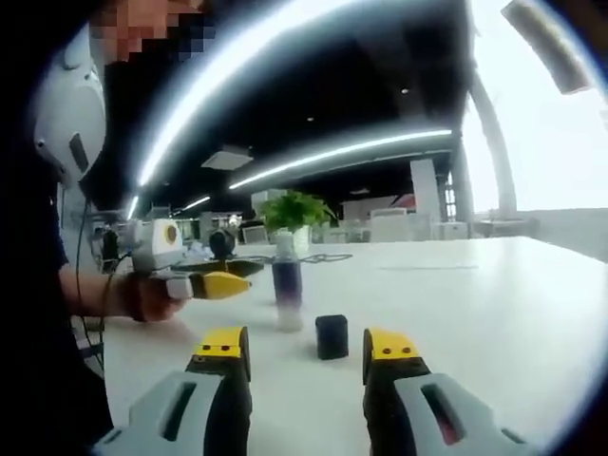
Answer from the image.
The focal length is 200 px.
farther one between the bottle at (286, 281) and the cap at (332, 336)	the bottle
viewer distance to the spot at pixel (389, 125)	319 cm
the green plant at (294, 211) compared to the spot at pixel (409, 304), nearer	the spot at pixel (409, 304)
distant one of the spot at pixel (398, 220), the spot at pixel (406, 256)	the spot at pixel (398, 220)
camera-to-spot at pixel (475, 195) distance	278 cm
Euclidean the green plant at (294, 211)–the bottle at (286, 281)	74 cm
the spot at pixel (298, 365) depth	15 cm
